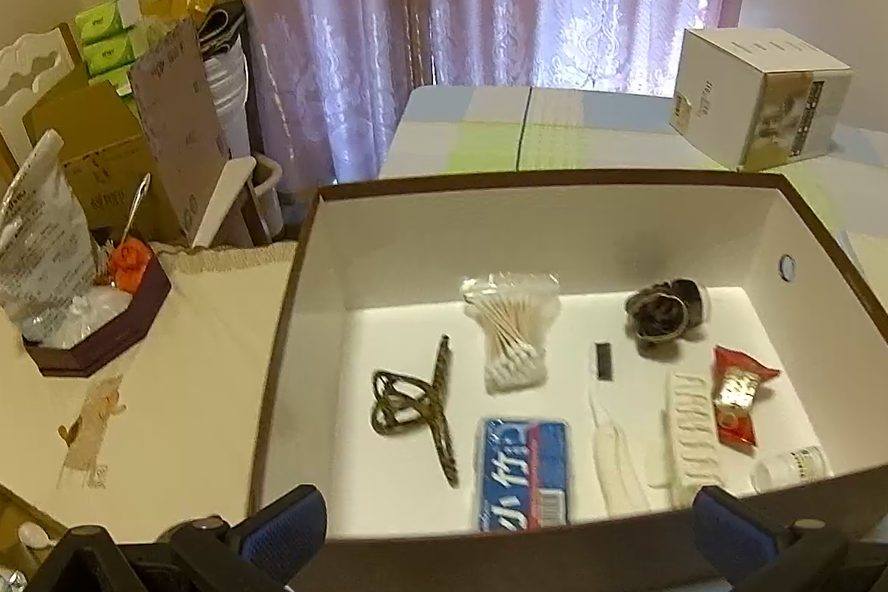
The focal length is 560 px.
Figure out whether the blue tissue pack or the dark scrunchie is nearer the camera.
the blue tissue pack
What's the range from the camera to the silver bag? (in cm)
~71.9 centimetres
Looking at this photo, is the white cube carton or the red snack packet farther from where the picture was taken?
the white cube carton
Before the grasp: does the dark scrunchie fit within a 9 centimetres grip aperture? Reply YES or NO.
YES
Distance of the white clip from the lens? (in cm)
~31.3 centimetres
